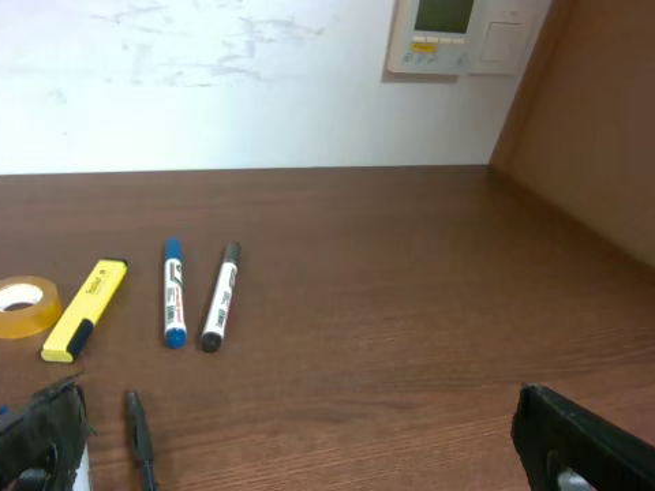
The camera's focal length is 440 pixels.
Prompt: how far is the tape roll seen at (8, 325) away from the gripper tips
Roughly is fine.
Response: 31 cm

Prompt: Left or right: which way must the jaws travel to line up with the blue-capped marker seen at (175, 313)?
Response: left

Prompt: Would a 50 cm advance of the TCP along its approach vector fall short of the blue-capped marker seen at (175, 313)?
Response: no

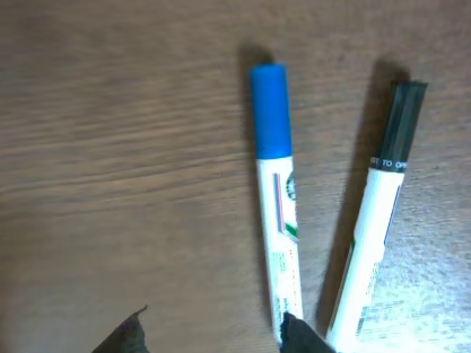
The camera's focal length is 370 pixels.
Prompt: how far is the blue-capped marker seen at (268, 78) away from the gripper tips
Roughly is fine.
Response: 10 cm

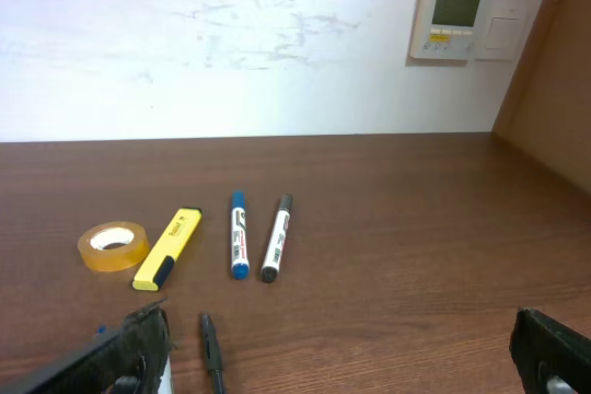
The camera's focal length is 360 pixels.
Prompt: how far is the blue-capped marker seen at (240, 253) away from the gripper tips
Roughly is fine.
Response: 27 cm

